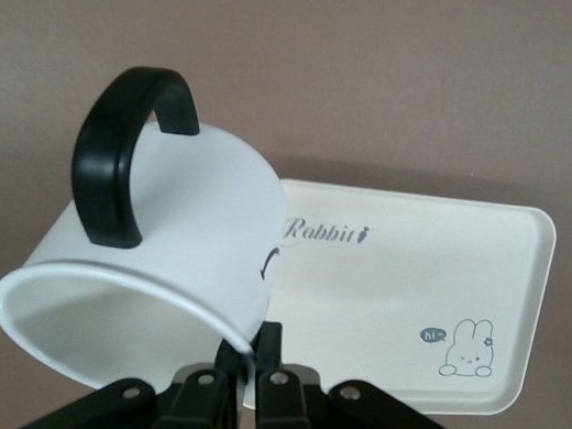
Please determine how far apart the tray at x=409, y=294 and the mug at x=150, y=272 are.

Roughly 13.6 inches in a straight line.

